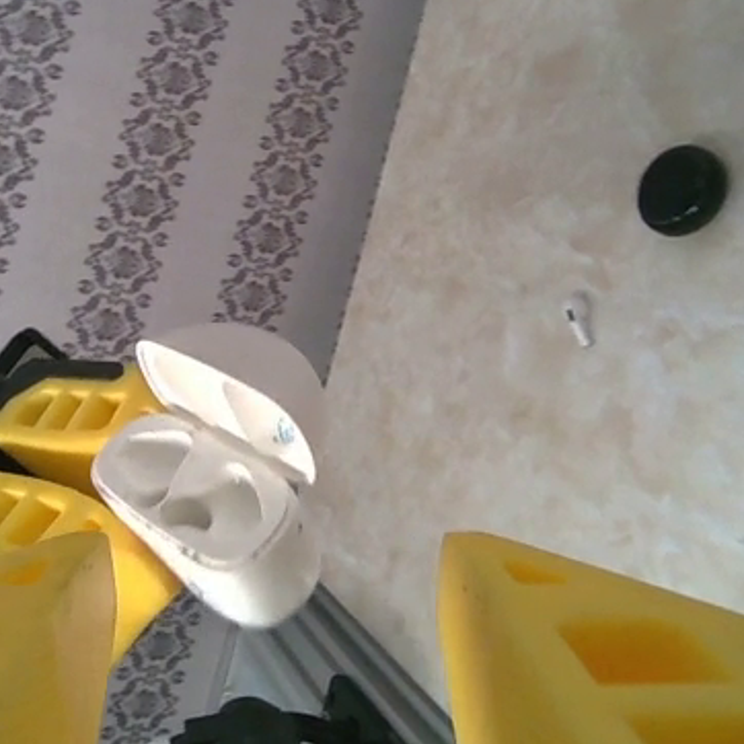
Prompt: How far is the small black round puck from me, looking through this camera? No need to be exact.
Response: 42 centimeters

Prompt: Is the small black round puck on the left or right of the gripper as seen in the photo?
Response: right

